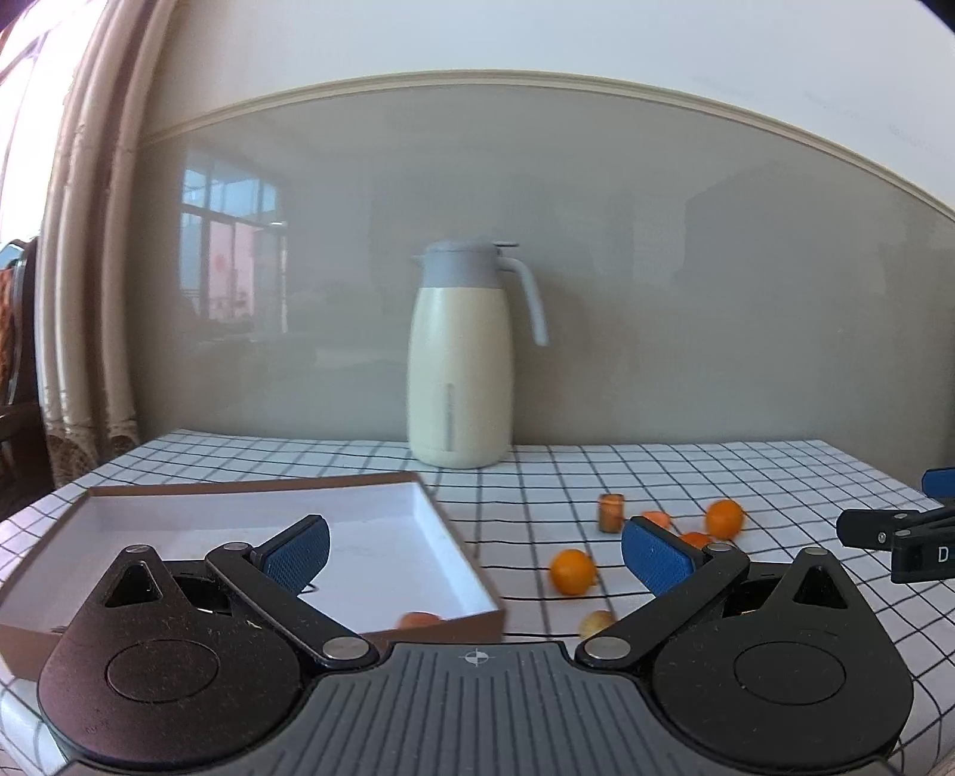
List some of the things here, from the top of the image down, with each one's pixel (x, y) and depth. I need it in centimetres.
- cream thermos jug: [460, 389], 51.3 cm
- orange fruit: [724, 518], 35.1 cm
- small brown jar: [610, 519], 37.6 cm
- white cardboard box: [396, 569], 32.3 cm
- orange fruit: [572, 572], 29.1 cm
- orange fruit: [411, 619], 22.9 cm

